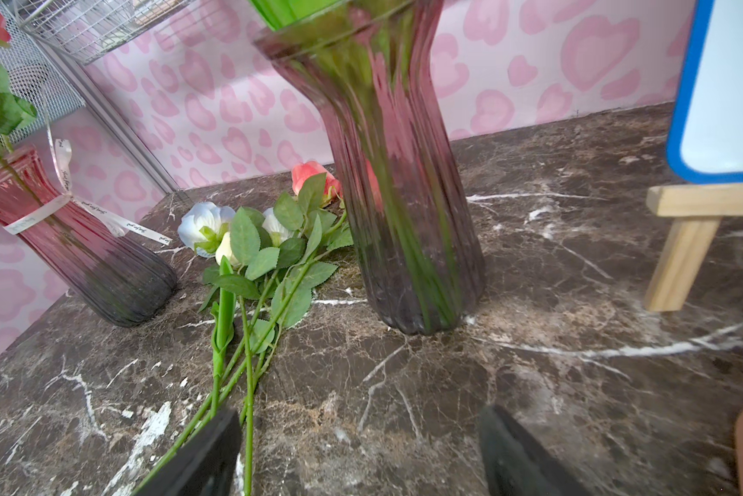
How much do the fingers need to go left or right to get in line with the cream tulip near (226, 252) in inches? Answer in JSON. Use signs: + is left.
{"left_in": 6.5}
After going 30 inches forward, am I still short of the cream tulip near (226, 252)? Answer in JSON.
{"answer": false}
